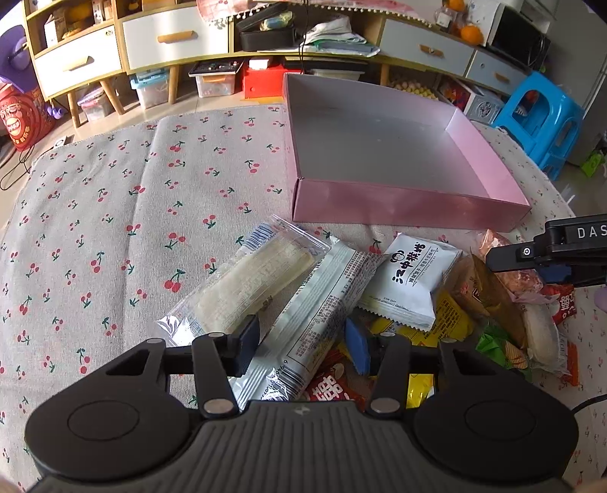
I want to know how far point (501,56) is from the camera. Measure in centimeters. Digits only. -> 79.6
Give the depth of point (142,271) relative to the camera. Measure in centimeters. Digits only. -> 18.0
If I'm looking through this camera, how far away is point (466,208), in centimeters? Digits only. -> 21.3
